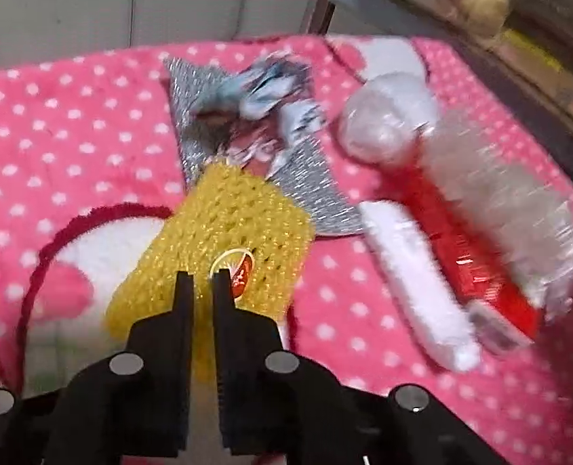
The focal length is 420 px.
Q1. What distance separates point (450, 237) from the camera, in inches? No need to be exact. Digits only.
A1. 8

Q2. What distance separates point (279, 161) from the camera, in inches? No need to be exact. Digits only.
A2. 7

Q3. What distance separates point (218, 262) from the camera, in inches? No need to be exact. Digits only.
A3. 5

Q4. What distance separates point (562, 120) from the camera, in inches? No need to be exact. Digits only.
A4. 14

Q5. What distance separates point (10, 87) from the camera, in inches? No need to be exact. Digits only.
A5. 8

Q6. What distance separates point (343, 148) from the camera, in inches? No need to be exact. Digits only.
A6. 10

